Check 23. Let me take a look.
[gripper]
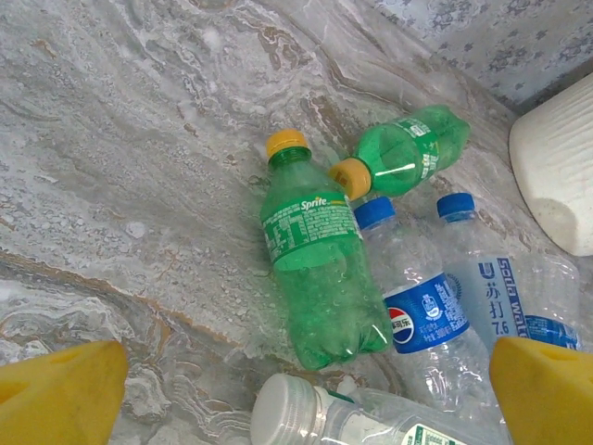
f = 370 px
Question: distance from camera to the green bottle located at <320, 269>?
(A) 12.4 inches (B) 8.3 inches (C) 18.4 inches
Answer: B

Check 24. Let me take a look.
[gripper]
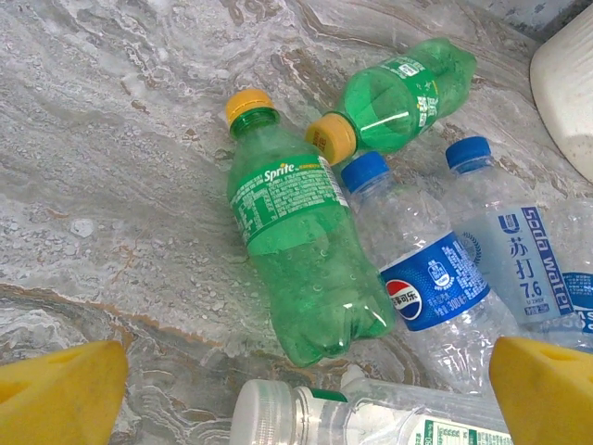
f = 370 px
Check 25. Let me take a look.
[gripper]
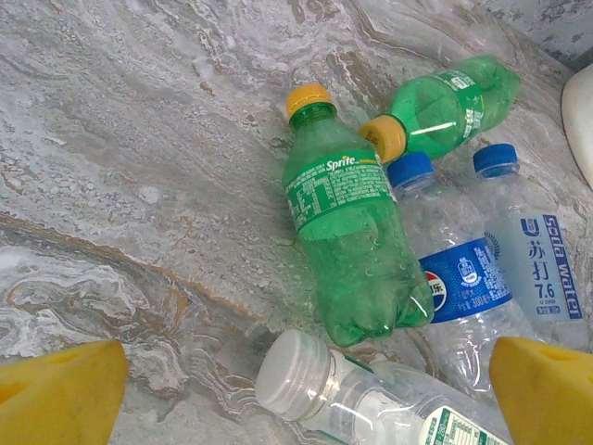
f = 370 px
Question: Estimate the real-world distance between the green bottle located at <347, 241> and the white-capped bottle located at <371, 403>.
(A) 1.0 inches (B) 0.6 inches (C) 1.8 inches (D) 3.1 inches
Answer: D

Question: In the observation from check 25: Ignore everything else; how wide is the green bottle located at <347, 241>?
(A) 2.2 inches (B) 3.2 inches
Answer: A

